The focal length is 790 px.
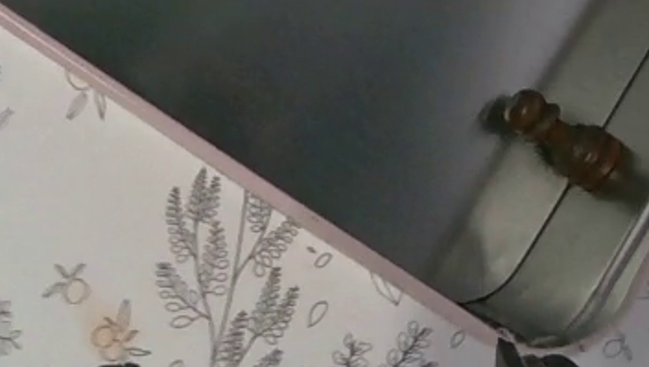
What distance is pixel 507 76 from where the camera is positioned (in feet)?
0.675

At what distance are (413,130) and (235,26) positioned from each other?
0.171ft

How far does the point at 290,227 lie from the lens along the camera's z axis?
19.7 centimetres

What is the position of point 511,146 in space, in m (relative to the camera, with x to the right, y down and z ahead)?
(0.049, -0.010, 0.207)

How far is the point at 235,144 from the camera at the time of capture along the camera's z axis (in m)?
0.194

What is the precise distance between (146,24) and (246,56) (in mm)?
25

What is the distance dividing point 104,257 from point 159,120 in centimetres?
3.5

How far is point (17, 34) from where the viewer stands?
18.3cm

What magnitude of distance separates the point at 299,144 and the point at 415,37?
0.134 ft

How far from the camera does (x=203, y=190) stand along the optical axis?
7.61 inches

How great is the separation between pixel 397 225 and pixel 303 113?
37 millimetres

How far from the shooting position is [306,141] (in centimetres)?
19.7

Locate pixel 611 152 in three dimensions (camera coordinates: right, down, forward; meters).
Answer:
(0.069, -0.008, 0.190)

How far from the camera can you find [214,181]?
194mm

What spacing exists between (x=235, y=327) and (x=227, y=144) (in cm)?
4.4

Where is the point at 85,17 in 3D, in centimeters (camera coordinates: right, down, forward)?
(-5.7, -4.0, 18.6)

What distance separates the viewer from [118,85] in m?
0.187

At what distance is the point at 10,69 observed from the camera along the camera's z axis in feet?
0.604
